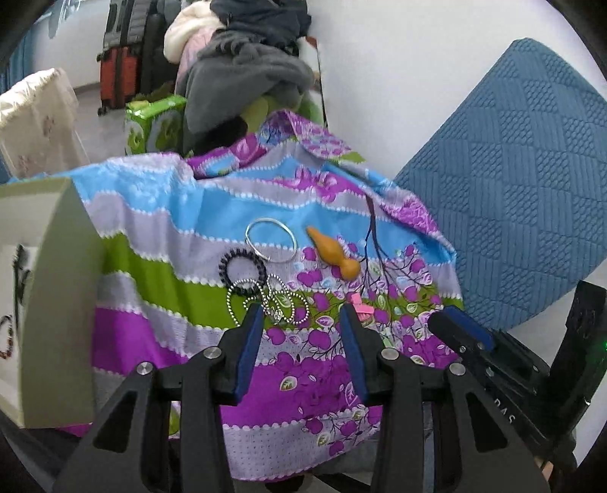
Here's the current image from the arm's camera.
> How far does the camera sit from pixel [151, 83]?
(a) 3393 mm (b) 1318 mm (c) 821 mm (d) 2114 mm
(c) 821 mm
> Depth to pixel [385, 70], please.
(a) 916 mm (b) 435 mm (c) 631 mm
(b) 435 mm
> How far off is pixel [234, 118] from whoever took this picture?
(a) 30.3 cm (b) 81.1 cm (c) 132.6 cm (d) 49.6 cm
(d) 49.6 cm
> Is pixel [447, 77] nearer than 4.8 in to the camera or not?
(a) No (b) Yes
(a) No
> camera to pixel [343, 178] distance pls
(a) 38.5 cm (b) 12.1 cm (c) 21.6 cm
(a) 38.5 cm
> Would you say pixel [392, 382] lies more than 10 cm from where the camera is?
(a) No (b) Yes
(a) No
